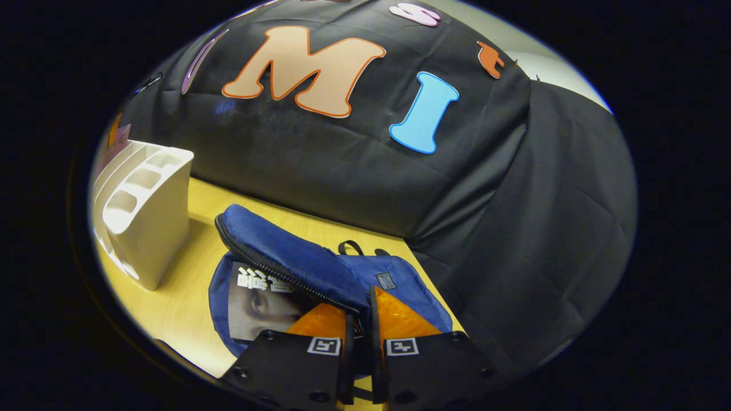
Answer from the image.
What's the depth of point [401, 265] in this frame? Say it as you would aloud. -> Forty-one centimetres
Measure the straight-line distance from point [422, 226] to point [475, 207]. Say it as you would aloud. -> Twenty-seven centimetres
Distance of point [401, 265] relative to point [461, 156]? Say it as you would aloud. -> Forty-nine centimetres
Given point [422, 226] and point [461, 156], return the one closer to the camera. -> Point [461, 156]
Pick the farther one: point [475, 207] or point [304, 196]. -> Point [475, 207]
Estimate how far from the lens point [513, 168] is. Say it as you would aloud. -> Sixty-six centimetres
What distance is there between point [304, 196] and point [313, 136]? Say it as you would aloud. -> Twenty-one centimetres
